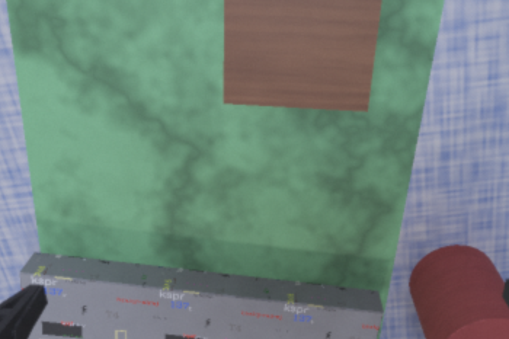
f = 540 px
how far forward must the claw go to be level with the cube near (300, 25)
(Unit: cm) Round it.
Approx. 11 cm.

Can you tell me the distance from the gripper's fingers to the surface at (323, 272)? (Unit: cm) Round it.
Roughly 20 cm.

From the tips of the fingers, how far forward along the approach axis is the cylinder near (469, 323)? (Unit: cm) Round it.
The cylinder near (469, 323) is 10 cm ahead.

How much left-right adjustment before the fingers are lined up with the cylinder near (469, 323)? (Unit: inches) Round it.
About 4 in to the right.

